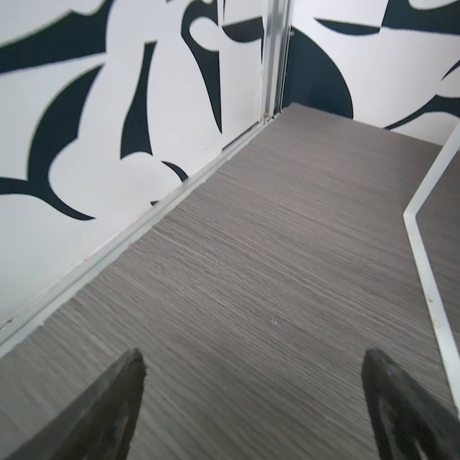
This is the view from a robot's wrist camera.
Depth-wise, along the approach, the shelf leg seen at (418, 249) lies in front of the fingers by 144 millimeters.
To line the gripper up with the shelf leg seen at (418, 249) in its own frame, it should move 161 millimeters right and 47 millimeters down.
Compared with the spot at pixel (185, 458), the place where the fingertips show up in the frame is higher.
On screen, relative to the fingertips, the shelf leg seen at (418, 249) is higher.
